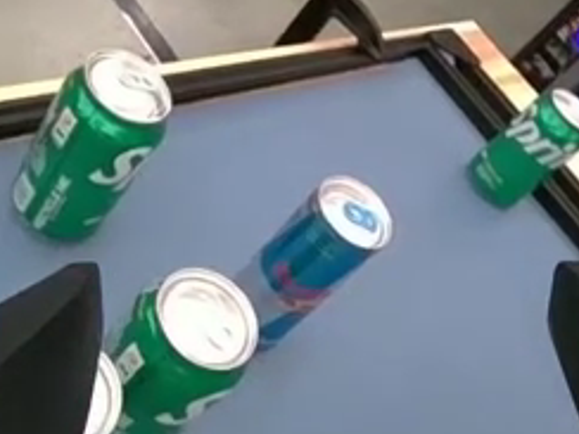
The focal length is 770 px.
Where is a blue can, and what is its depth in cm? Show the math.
Location: (331, 238)
Edges: (280, 229), (333, 288)
Size in the image = sqrt((333 - 280)^2 + (288 - 229)^2) = 79 px
Physical size ≈ 4.7 cm
Distance = focal length * physical size / size in the image = 770 * 4.7 / 79 = 45.8 cm
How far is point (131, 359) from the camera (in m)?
0.383
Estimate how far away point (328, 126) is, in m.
0.724
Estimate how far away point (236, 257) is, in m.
0.577
